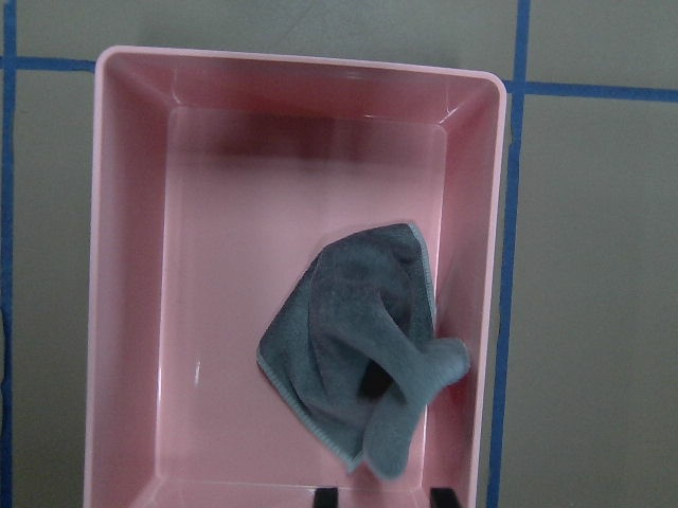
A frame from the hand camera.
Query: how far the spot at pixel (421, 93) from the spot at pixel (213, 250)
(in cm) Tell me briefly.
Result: Roughly 19.9 cm.
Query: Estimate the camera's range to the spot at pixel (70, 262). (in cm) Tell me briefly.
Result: About 39.4 cm.
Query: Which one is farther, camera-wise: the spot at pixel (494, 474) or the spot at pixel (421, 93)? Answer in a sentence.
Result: My answer is the spot at pixel (494, 474).
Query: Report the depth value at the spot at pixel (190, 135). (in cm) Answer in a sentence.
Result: The spot at pixel (190, 135) sits about 38.8 cm away.
